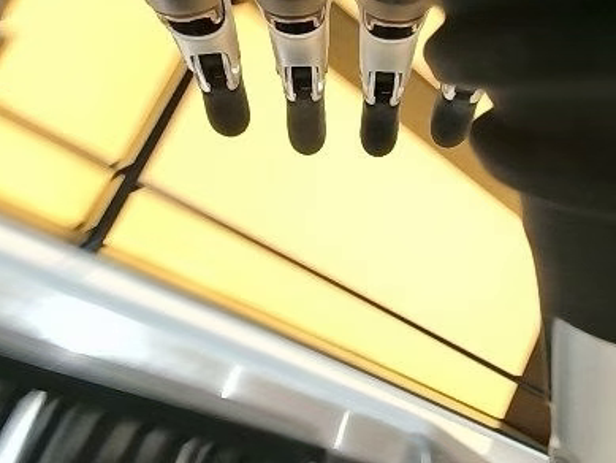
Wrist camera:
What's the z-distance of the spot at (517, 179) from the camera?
6.3cm

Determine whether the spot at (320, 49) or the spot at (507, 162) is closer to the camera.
the spot at (507, 162)

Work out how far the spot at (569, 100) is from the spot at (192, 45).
11.3cm

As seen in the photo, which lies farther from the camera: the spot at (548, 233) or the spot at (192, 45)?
the spot at (192, 45)

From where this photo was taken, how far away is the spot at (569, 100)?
5.1cm

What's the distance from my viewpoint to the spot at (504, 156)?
6.3cm

